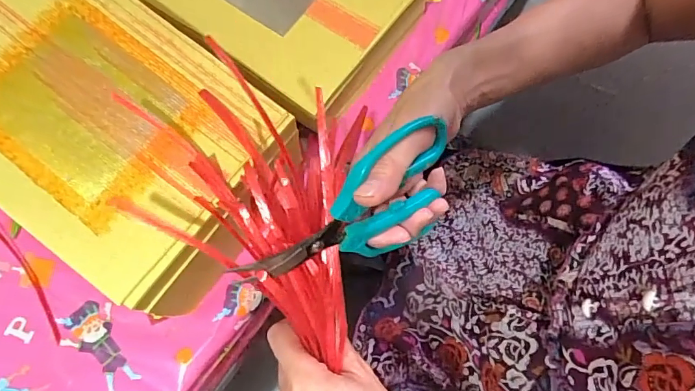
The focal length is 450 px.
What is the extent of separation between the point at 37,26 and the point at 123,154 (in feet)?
0.377

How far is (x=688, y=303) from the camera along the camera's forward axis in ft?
0.745

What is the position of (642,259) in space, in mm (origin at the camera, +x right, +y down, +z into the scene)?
(185, 40, 273)

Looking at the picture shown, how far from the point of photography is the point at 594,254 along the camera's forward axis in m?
0.321

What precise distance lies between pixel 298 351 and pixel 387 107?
0.237 m

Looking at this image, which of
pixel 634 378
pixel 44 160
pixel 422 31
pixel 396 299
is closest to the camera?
pixel 634 378

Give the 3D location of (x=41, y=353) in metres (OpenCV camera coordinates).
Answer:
(-0.244, 0.127, 0.365)

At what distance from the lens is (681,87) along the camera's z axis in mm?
569

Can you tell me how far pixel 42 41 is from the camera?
1.061 ft

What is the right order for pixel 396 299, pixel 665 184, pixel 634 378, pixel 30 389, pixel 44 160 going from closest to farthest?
pixel 634 378, pixel 665 184, pixel 44 160, pixel 30 389, pixel 396 299

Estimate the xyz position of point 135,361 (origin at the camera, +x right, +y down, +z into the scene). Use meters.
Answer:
(-0.169, 0.133, 0.362)

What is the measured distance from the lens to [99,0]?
33.3cm

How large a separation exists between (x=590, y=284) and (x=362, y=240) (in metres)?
0.170

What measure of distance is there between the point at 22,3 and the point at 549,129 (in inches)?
23.79

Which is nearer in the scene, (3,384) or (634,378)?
(634,378)

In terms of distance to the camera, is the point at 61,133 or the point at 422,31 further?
the point at 422,31

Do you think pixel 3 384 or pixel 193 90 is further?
pixel 3 384

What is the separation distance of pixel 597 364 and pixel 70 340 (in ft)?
1.291

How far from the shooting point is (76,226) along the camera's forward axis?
0.953 ft

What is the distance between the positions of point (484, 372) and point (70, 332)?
0.368 meters

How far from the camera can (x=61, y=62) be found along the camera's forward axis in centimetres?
32.0

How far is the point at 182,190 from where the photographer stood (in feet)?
0.971

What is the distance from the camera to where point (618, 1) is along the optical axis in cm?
34.1
